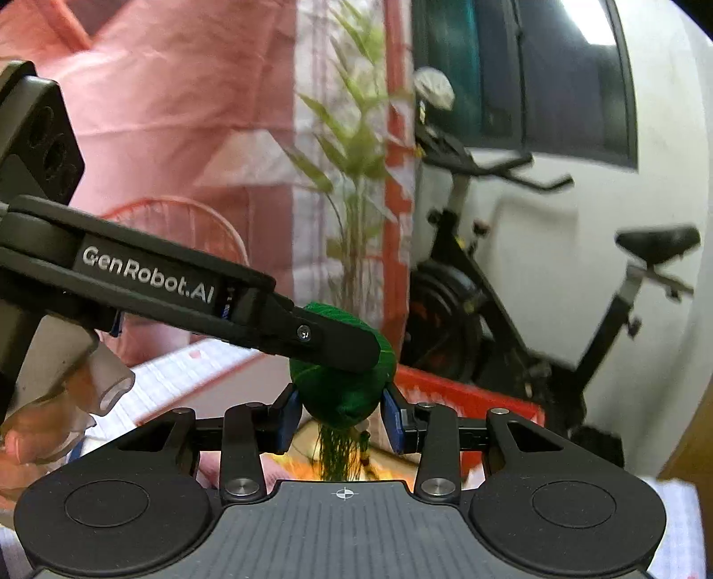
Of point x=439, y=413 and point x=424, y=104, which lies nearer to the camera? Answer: point x=439, y=413
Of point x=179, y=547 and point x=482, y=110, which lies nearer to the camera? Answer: point x=179, y=547
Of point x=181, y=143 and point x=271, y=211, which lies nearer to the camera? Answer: point x=181, y=143
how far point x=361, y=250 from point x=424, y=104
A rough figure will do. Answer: approx. 88 centimetres
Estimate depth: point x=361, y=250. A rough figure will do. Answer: approx. 88 centimetres
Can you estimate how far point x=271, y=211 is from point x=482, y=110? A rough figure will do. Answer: approx. 114 centimetres
